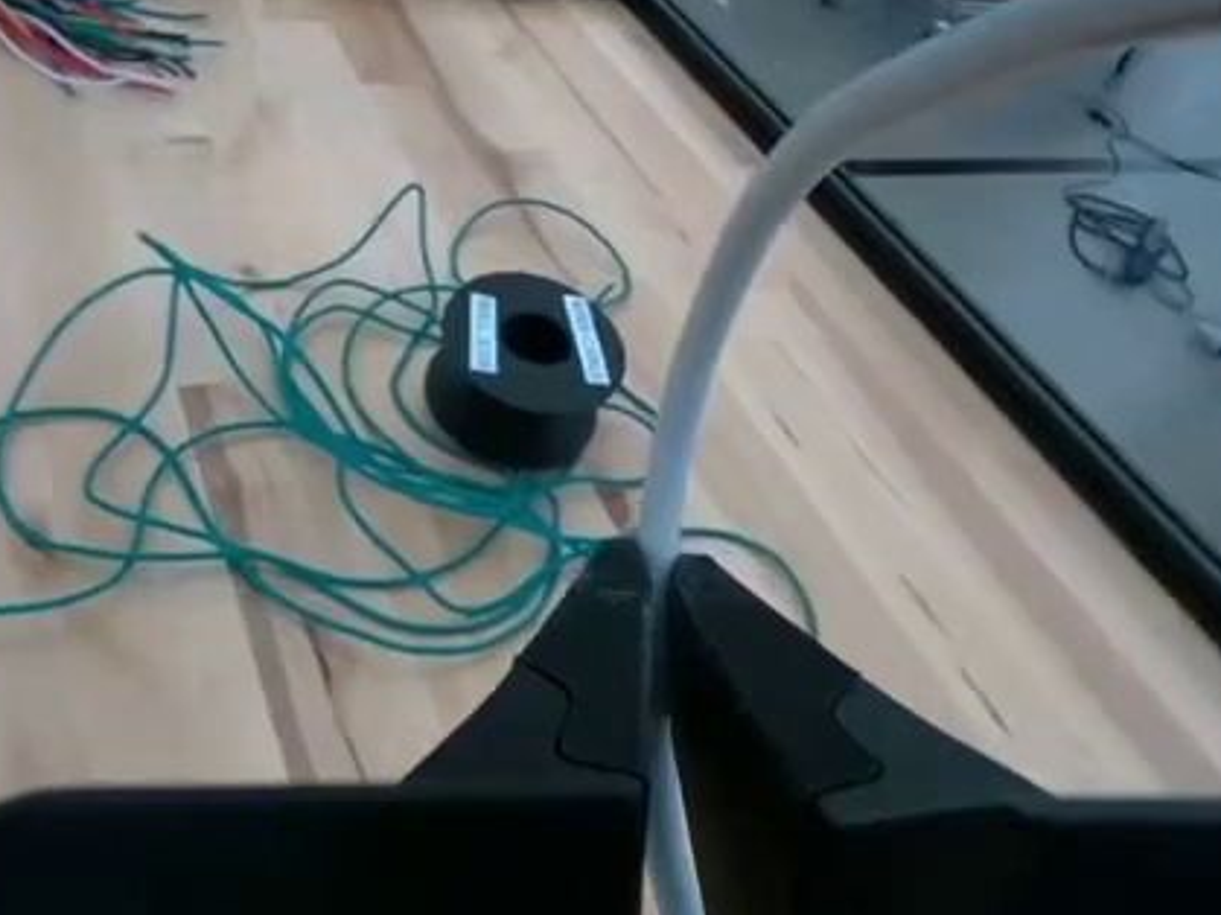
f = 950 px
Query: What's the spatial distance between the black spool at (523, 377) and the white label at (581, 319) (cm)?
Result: Just about 4.1 cm.
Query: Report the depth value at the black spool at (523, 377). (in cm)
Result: 32.4 cm from the camera.
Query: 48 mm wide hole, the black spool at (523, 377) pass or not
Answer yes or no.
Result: No
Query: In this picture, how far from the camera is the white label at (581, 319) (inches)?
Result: 13.8 in.
